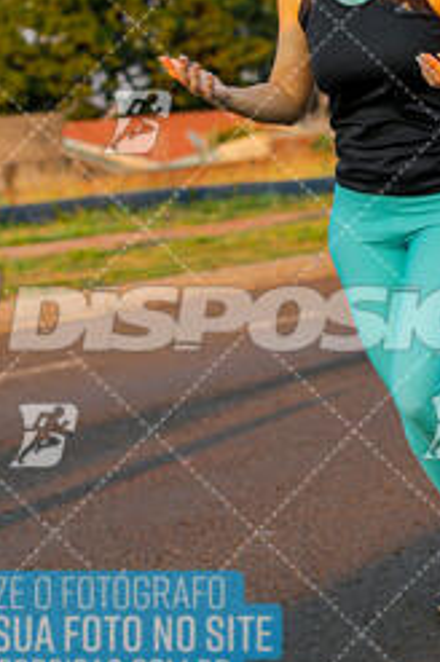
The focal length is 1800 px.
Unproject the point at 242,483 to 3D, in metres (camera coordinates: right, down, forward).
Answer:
(0.09, 0.56, 6.75)

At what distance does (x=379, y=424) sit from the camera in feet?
25.7

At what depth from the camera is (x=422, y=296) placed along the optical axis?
4364 mm

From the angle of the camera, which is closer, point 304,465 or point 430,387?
point 430,387

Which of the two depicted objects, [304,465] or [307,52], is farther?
[304,465]

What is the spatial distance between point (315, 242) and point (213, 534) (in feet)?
31.1

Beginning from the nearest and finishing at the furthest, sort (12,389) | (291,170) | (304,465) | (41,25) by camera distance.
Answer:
(304,465), (12,389), (291,170), (41,25)

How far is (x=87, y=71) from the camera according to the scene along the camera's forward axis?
38.9m

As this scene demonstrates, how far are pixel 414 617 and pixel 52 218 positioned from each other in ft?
47.4

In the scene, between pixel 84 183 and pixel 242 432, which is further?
pixel 84 183

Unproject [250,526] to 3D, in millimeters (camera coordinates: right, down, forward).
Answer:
(105, 654, 6113)

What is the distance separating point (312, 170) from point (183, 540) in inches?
689

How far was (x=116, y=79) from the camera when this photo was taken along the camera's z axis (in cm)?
3758

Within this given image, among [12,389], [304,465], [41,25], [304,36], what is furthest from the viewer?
[41,25]

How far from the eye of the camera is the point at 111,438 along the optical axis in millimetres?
7776

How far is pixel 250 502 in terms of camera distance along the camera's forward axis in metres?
6.46

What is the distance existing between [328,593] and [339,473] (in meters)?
1.65

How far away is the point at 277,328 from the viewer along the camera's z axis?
11415 mm

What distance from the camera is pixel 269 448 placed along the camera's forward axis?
7388 mm

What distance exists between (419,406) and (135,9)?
3587 cm

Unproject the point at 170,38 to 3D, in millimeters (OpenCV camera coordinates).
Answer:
(-1129, -6561, 40138)

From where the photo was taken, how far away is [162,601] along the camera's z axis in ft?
17.1

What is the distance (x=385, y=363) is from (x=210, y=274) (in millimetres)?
9480
